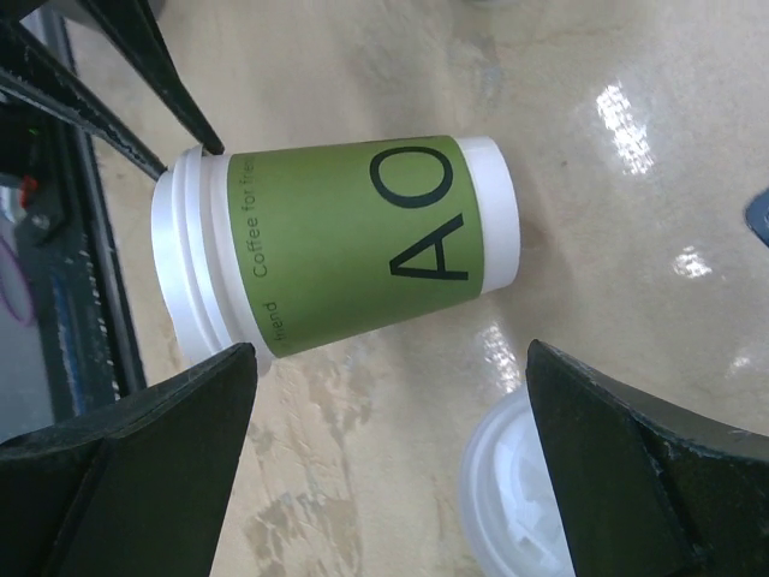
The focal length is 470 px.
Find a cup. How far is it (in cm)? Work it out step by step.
Location: (344, 248)
Endpoints: (155, 264), (519, 247)
Apparent size = sqrt((519 - 155)^2 + (264 - 247)^2) = 364 px
Physical size: about 12.1 cm
Depth = focal length * physical size / apparent size = 470 * 12.1 / 364 = 15.6 cm
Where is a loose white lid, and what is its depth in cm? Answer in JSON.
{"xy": [517, 505], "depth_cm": 20.6}
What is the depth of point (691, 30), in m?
0.193
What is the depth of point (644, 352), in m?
0.201
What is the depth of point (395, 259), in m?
0.155
